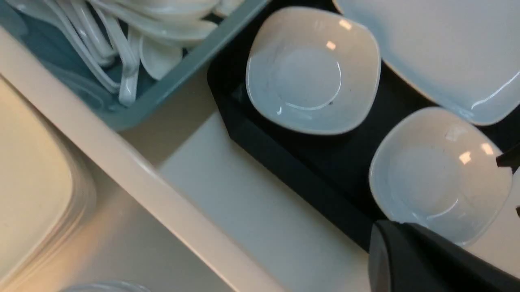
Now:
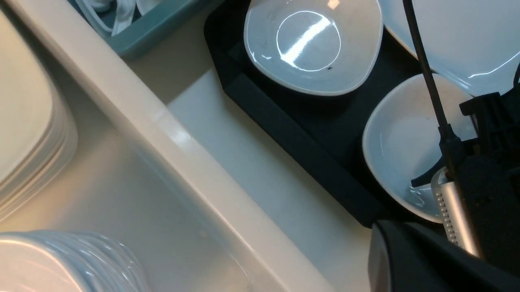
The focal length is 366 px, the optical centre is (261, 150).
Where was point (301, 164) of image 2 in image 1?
[307, 204]
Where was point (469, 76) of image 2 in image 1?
[471, 105]
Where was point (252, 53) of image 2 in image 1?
[254, 98]
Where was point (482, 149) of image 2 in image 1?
moved
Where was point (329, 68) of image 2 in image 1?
[330, 103]
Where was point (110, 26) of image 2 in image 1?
[117, 82]
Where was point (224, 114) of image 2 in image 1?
[232, 156]
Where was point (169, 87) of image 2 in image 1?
[178, 134]
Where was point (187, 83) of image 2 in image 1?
[195, 129]
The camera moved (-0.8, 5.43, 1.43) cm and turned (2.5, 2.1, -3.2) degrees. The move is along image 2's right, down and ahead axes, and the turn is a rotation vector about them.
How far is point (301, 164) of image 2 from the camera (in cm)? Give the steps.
Same point in image 1: (307, 204)
Lens distortion: small
Corrected for the turn = (307, 204) rotated by (-2.5, -2.1, 3.2) degrees = (290, 222)
Disparity in y = 222 - 164 = 58 px
Pixels from centre = 222 - 150 = 72 px
Depth = (focal length * move down - pixels from centre * move ahead) / disparity = (366 * 5.43 - 72 * 1.43) / 58 = (1987.38 - 102.96) / 58 = 1884.42 / 58 = 32.5 cm
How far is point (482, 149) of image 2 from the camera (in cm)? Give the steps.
Same point in image 1: it moved, so can't triangulate
Depth ~ 23.6 cm
